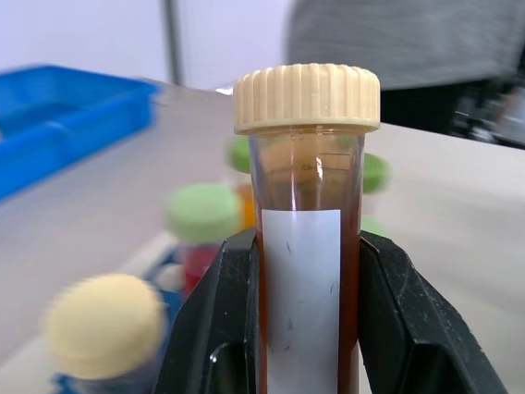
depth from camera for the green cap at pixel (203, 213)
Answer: 16.3 cm
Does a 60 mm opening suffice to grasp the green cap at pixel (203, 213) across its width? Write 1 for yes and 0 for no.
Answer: 1
